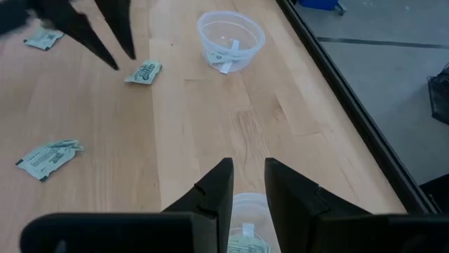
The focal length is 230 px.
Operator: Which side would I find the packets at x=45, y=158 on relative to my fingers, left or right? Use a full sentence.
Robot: To reach the packets at x=45, y=158, the hand has to go left.
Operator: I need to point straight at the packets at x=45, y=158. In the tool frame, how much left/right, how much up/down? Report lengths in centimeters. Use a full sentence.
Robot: The in-plane displacement from the gripper axis to the packets at x=45, y=158 amounts to 19.6 centimeters to the left and 5.5 centimeters down.
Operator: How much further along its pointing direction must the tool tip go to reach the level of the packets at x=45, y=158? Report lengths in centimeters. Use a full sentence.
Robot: The fingertips would come level with the packets at x=45, y=158 after a forward move of 11.2 centimeters.
